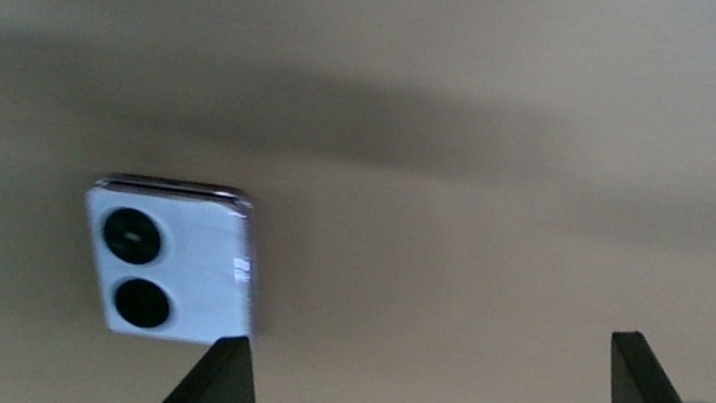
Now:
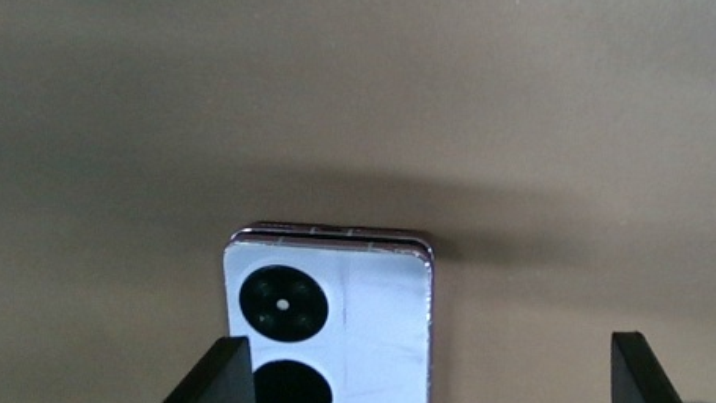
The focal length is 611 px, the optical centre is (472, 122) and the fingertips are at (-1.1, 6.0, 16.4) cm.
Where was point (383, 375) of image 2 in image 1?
[208, 293]
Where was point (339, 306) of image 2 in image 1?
[176, 241]
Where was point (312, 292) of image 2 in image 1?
[154, 229]
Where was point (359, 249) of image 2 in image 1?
[190, 200]
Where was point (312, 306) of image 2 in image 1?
[154, 239]
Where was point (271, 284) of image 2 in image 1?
[123, 221]
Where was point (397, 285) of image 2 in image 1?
[217, 228]
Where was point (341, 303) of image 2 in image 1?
[178, 239]
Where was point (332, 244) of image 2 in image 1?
[170, 195]
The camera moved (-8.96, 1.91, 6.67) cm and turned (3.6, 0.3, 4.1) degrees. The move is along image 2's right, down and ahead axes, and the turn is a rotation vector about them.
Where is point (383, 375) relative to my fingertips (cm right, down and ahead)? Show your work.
Same point in image 1: (208, 293)
Lens distortion: small
Corrected for the turn = (208, 293) rotated by (-3.6, -0.3, -4.1) degrees = (213, 355)
Shift in x = 213 - 383 = -170 px
Pixels from centre = 213 - 472 = -259 px
Depth = (focal length * move right - pixels from centre * move ahead) / shift = (611 * (-8.96) - (-259) * 6.67) / (-170) = (-5474.56 - (-1727.53)) / (-170) = -3747.03 / (-170) = 22.0 cm
Right of the camera = (x - centre x) * depth / focal length = (383 - 472) * 22.0 / 611 = -3.2 cm
Down from the camera = (y - centre y) * depth / focal length = (375 - 122) * 22.0 / 611 = 9.1 cm
From the fingertips = (right, down, depth) - fingertips = (-3.2, 9.1, 22.0) - (-1.1, 6.0, 16.4) = (-2.1, 3.1, 5.6) cm
Would the fingertips close on that exact spot? no
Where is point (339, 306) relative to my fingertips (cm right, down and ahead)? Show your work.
Same point in image 1: (176, 241)
Lens distortion: small
Corrected for the turn = (176, 241) rotated by (-3.6, -0.3, -4.1) degrees = (178, 303)
Shift in x = 178 - 339 = -161 px
Pixels from centre = 178 - 472 = -294 px
Depth = (focal length * move right - pixels from centre * move ahead) / shift = (611 * (-8.96) - (-294) * 6.67) / (-161) = (-5474.56 - (-1960.98)) / (-161) = -3513.58 / (-161) = 21.8 cm
Right of the camera = (x - centre x) * depth / focal length = (339 - 472) * 21.8 / 611 = -4.7 cm
Down from the camera = (y - centre y) * depth / focal length = (306 - 122) * 21.8 / 611 = 6.6 cm
From the fingertips = (right, down, depth) - fingertips = (-4.7, 6.6, 21.8) - (-1.1, 6.0, 16.4) = (-3.6, 0.6, 5.4) cm
Would the fingertips close on that exact spot? no
